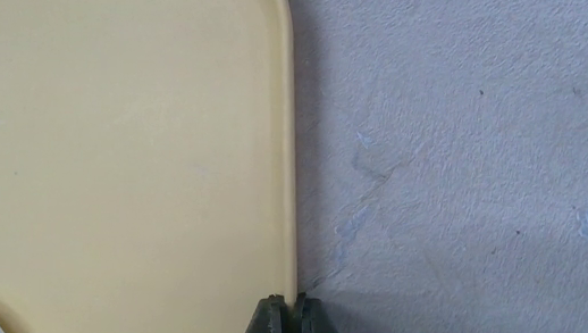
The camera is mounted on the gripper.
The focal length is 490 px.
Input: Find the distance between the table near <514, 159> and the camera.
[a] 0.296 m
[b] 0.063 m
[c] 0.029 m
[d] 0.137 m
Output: [d] 0.137 m
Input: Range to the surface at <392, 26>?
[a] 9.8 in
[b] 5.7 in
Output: [b] 5.7 in
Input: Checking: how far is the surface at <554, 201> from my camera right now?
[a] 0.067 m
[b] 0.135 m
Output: [b] 0.135 m
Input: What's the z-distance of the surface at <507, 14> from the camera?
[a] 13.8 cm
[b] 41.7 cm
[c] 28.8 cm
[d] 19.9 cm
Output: [a] 13.8 cm
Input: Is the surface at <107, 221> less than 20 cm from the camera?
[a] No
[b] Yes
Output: [b] Yes
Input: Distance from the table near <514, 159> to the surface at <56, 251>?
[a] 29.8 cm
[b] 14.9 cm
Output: [b] 14.9 cm
